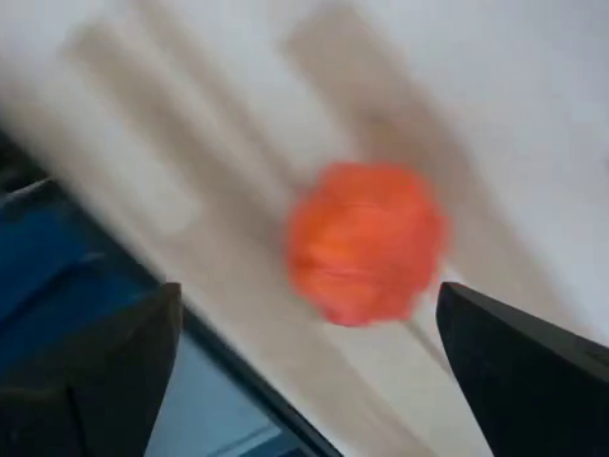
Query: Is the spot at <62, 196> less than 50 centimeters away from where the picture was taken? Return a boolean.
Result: true
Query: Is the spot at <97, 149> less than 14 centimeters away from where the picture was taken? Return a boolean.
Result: false
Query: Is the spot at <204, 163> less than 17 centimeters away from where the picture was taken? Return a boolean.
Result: false
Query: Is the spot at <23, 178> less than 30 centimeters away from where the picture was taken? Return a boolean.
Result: true
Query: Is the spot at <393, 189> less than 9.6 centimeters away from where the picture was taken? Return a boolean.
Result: false
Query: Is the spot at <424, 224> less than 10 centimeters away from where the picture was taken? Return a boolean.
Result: false
